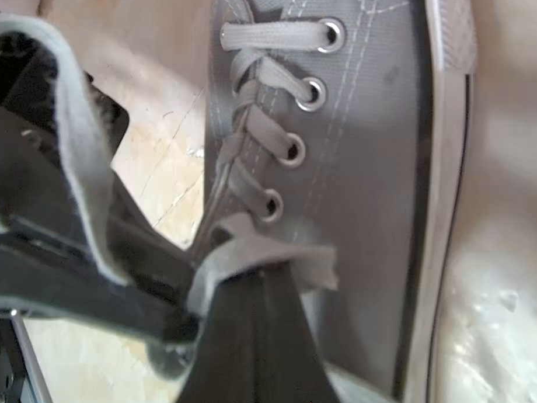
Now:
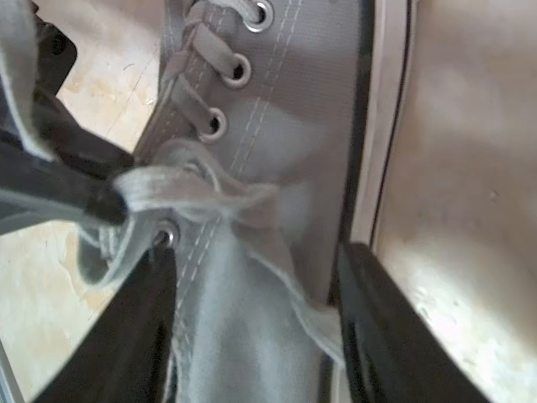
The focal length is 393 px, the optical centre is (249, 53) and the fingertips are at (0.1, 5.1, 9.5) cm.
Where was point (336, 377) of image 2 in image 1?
out of view
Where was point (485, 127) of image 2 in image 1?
out of view
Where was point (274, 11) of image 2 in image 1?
[327, 90]
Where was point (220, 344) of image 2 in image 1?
out of view
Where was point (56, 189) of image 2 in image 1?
[132, 317]
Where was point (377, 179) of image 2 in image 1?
[439, 266]
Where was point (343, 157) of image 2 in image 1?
[404, 246]
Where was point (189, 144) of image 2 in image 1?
[250, 241]
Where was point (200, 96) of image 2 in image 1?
[256, 181]
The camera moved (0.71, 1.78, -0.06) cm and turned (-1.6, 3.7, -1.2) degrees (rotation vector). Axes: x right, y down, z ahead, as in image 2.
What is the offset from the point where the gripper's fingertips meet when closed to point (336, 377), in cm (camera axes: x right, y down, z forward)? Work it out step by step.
Same point in image 1: out of view, so can't triangulate
Depth by eye ≈ 10.6 cm
Right of the camera ≈ 2.3 cm
Down from the camera ≈ 8.2 cm
Offset = (right, down, depth) - fingertips = (2.3, 8.2, 10.6) - (0.1, 5.1, 9.5) = (2.2, 3.1, 1.1) cm
Between the fingers? no
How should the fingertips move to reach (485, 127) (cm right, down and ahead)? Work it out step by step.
Same point in image 1: out of view, so can't triangulate
Depth by eye ≈ 11.0 cm
Right of the camera ≈ 6.6 cm
Down from the camera ≈ 1.9 cm
Offset = (right, down, depth) - fingertips = (6.6, 1.9, 11.0) - (0.1, 5.1, 9.5) = (6.5, -3.2, 1.5) cm
Between the fingers? no
